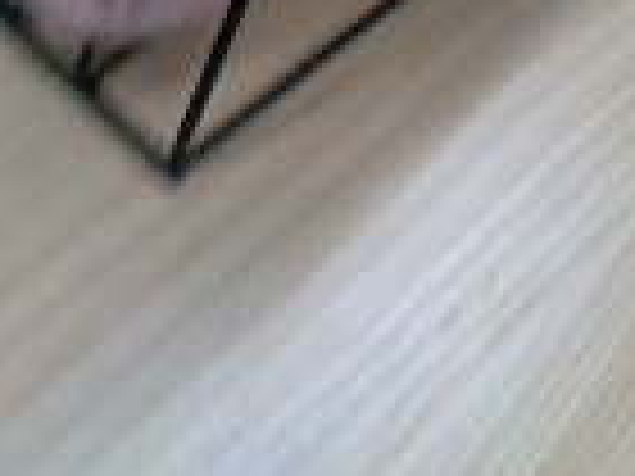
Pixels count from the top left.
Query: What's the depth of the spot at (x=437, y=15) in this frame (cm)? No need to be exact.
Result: Looks like 24 cm.
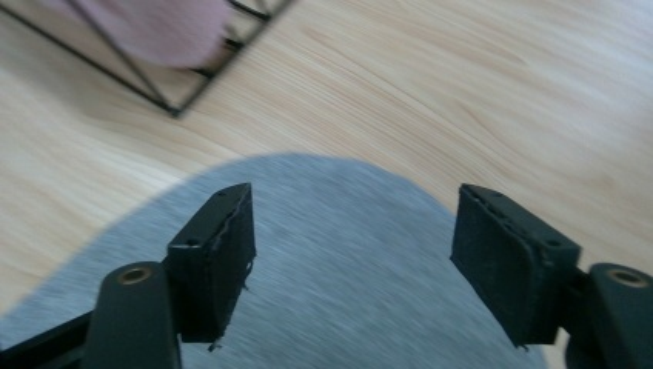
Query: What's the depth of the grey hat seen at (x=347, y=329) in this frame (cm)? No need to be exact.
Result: Looks like 16 cm.
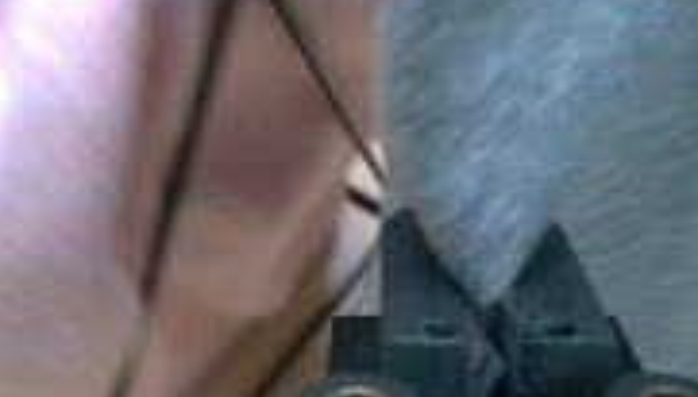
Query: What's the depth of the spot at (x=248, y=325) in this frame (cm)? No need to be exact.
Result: Looks like 29 cm.
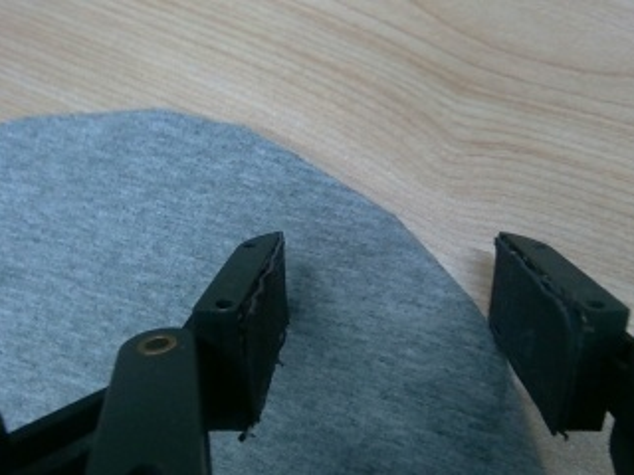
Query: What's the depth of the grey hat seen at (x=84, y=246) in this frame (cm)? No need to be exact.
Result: Looks like 12 cm.
